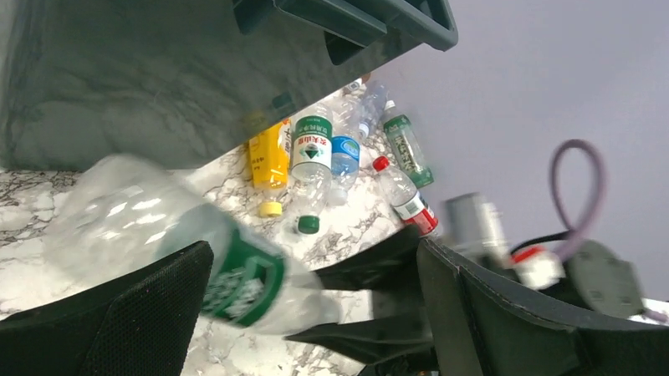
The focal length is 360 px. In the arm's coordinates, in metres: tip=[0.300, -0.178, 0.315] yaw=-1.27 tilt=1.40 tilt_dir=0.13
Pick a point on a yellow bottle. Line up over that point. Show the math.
Yellow bottle: at (269, 145)
Spot straight below the gripper: (225, 277)
Error right in the image ~ 0.146 m
Error up in the image ~ 0.247 m
Image right, in the arm's axes = (cos(yaw), sin(yaw)) = (cos(-1.27), sin(-1.27)) = (0.296, -0.955)
Image up, in the arm's axes = (-sin(yaw), cos(yaw)) = (0.955, 0.296)
Move = error right * image right + error up * image up = 0.146 * (0.296, -0.955) + 0.247 * (0.955, 0.296) = (0.279, -0.066) m
New position = tip + move = (0.300, -0.178) + (0.279, -0.066) = (0.579, -0.244) m
Length of the move = sqrt(0.279**2 + (-0.066)**2) = 0.287 m
Lined up before the move (within 0.02 m)? 0.287 >= 0.02, so no
